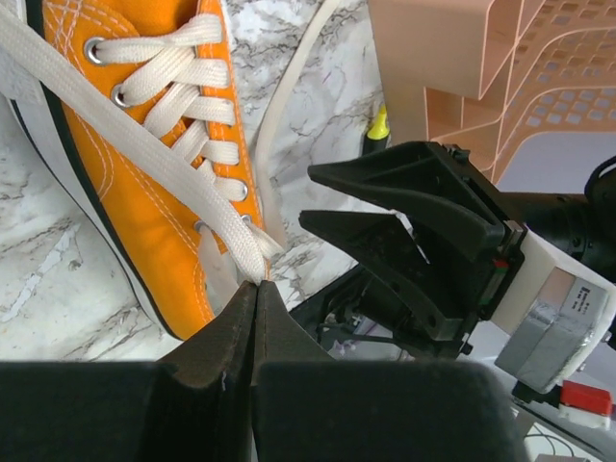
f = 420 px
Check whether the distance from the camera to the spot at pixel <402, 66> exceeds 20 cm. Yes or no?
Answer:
Yes.
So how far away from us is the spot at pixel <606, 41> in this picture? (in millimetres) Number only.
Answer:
509
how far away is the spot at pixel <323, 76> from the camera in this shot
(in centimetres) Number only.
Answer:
30.9
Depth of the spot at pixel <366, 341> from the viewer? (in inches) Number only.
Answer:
24.0
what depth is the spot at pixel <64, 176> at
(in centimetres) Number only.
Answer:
16.1
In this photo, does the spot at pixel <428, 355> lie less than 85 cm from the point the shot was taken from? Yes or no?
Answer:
Yes.
